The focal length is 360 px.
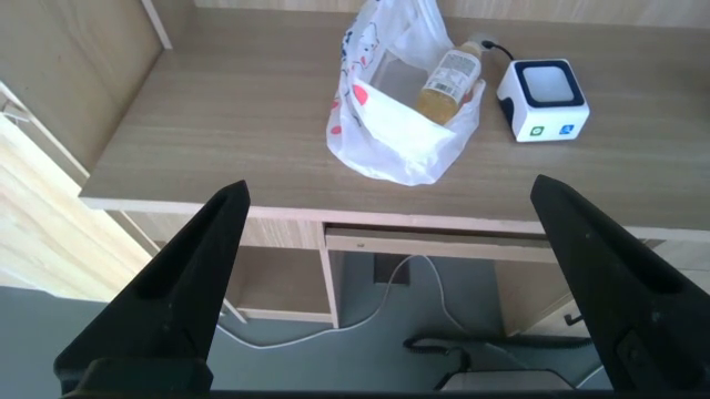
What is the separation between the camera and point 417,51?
0.626m

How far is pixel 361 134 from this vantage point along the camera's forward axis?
0.483 m

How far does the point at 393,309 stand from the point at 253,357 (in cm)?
43.7

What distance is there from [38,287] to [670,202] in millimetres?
1499

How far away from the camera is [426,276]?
1.200m

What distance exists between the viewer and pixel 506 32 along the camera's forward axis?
72.2cm

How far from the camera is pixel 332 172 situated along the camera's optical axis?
20.24 inches

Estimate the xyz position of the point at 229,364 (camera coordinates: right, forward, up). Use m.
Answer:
(-0.364, 1.050, -0.454)

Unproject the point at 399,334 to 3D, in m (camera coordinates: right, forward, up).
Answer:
(0.133, 1.101, -0.384)

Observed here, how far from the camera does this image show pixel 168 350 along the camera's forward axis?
3.08 inches

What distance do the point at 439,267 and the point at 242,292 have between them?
2.062ft

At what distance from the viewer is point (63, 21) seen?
469 millimetres

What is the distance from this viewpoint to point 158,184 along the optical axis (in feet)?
1.621

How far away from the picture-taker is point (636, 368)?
8.2 cm

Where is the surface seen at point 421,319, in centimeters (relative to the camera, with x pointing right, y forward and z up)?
(20.1, 112.5, -34.8)

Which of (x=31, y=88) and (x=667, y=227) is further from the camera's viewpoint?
(x=667, y=227)

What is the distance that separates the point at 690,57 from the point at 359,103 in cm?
70.0

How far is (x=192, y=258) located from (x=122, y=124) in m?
0.577

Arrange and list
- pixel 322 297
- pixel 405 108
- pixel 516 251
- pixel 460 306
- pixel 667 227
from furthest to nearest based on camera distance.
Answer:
pixel 460 306 > pixel 322 297 > pixel 516 251 > pixel 667 227 > pixel 405 108

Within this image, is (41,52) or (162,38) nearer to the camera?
(41,52)

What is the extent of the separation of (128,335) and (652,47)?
0.962 m

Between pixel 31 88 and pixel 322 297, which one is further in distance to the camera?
pixel 322 297

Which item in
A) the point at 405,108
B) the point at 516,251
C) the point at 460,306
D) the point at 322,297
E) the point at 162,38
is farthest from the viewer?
the point at 460,306
